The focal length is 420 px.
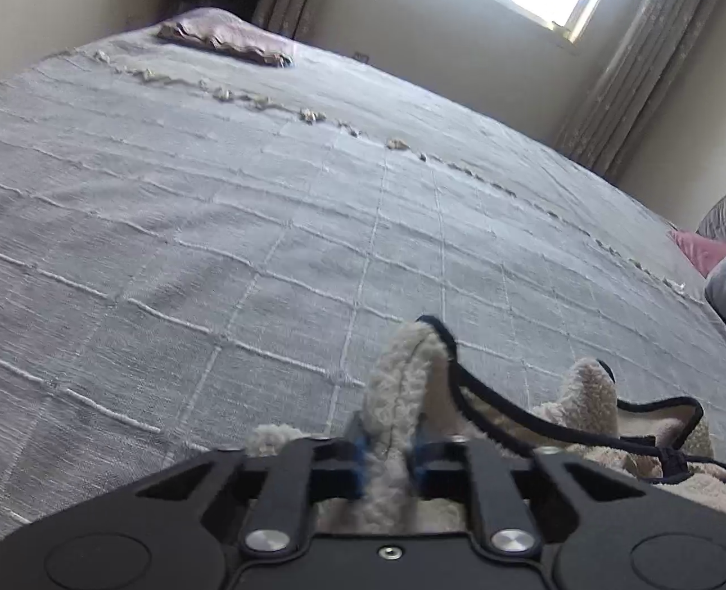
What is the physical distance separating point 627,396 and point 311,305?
1.032 ft

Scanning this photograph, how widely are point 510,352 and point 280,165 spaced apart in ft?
0.974

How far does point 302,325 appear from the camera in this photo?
0.263 meters

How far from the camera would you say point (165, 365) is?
0.204 m

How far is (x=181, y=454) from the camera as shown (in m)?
0.173

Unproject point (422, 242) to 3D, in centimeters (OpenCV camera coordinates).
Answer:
(5.7, -5.2, 40.2)

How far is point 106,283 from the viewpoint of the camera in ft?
0.742

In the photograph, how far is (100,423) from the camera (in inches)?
6.54

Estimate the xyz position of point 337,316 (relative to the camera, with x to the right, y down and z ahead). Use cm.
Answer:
(-1.7, 1.4, 28.1)

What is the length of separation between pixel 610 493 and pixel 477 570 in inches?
1.61

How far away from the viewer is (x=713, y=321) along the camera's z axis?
2.139 feet

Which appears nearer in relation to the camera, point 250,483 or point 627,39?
point 250,483

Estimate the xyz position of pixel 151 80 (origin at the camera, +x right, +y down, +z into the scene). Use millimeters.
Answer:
(-324, -328, 514)

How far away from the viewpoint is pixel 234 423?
196 millimetres

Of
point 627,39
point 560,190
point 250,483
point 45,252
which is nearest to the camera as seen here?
point 250,483

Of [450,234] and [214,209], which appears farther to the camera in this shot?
[450,234]

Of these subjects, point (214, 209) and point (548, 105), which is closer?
point (214, 209)

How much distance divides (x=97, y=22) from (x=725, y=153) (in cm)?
277.8

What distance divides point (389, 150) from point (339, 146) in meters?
0.090

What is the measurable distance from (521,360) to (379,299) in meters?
0.128

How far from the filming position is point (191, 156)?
1.252 feet

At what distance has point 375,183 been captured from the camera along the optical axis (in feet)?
1.541

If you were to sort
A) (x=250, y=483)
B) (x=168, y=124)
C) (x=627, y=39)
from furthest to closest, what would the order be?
(x=627, y=39)
(x=168, y=124)
(x=250, y=483)
